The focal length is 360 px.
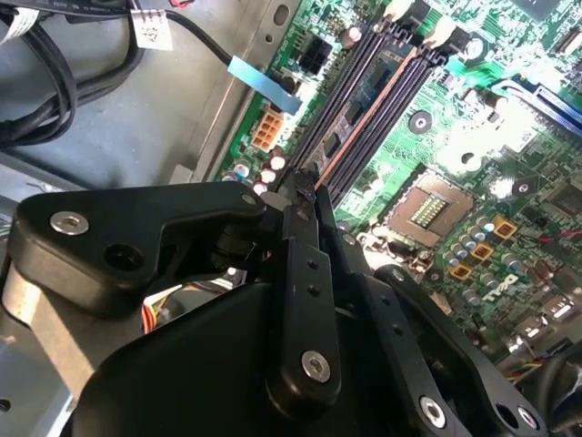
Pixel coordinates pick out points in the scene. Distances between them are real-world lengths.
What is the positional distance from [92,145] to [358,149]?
0.152 meters

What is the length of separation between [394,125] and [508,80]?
0.171ft

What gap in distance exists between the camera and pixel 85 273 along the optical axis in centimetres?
6.3

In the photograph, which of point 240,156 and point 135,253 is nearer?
point 135,253

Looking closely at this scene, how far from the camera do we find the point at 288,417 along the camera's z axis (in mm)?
61

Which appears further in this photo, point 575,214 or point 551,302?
point 551,302

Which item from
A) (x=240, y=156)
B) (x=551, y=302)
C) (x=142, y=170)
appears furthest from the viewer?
(x=551, y=302)

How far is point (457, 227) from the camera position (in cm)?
21.5

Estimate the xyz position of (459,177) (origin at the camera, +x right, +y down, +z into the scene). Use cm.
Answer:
(9.5, -2.2, 20.0)

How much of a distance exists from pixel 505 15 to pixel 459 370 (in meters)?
0.156

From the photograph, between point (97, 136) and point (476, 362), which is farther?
point (97, 136)

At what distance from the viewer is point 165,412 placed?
5.3 centimetres

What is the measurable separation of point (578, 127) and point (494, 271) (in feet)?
0.323

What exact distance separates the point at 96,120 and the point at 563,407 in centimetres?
29.7

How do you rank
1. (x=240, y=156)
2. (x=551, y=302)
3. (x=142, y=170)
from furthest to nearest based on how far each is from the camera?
(x=551, y=302) > (x=142, y=170) > (x=240, y=156)

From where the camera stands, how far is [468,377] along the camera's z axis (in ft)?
0.282

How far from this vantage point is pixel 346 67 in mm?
166

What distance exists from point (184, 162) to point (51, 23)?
91 millimetres

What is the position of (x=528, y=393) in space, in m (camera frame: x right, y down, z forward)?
(0.138, 0.102, 0.206)

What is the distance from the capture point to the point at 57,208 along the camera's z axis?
0.072m

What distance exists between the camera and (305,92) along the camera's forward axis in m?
0.172

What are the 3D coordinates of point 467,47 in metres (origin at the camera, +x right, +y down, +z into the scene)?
(0.083, -0.079, 0.165)

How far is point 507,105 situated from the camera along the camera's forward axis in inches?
6.88
